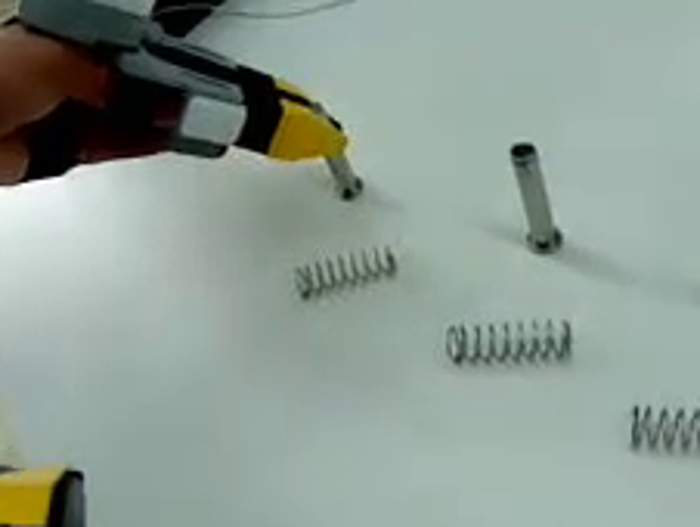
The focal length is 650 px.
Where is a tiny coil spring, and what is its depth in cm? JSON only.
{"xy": [475, 339], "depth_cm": 26.9}
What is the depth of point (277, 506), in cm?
23.4
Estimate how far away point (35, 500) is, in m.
0.08
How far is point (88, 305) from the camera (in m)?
0.37
